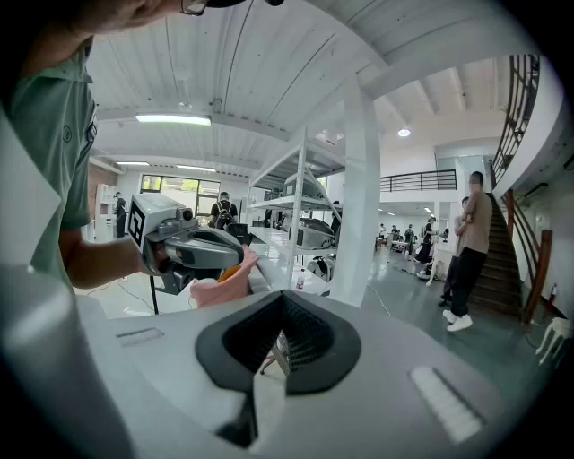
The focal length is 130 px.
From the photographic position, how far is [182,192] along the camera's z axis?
3885 mm

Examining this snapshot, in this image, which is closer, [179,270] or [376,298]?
[179,270]

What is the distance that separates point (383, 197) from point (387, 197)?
0.703 feet

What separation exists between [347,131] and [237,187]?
421.6cm

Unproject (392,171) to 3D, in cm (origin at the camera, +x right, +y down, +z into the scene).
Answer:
(448.1, -227.2, 460.2)

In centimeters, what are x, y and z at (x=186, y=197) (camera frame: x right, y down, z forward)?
(-331.9, -95.9, 398.0)

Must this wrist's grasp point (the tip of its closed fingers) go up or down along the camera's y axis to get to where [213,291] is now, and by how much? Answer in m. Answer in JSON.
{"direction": "down", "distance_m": 0.567}

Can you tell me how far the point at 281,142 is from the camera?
255.3 centimetres

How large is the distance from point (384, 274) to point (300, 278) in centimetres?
238.3

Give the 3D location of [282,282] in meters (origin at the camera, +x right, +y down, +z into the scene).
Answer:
(-0.031, 0.579, 1.322)

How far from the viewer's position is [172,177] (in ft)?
12.077

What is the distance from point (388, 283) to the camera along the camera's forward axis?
6.613 feet

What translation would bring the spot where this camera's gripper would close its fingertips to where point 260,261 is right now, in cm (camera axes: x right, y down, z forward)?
(-33.7, 44.3, 174.7)

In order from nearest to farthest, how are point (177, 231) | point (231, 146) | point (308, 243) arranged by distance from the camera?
point (177, 231) → point (308, 243) → point (231, 146)

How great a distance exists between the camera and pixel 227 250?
16.3cm

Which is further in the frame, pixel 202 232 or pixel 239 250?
pixel 202 232

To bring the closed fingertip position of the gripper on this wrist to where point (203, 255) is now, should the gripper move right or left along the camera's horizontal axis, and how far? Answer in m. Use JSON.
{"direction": "left", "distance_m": 0.094}

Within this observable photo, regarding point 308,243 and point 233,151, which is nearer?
point 308,243

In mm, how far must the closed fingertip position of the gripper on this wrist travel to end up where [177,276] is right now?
161

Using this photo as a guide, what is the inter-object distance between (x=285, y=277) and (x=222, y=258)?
139.4 centimetres

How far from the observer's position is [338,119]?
1.455m

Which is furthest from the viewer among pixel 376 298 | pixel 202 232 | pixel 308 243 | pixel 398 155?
pixel 398 155

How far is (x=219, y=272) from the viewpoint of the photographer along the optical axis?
0.180 meters

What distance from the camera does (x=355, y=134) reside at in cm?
100.1

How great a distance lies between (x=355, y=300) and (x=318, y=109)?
2302mm

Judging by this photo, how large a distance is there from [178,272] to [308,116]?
93.96 inches

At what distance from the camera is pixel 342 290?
1.060 metres
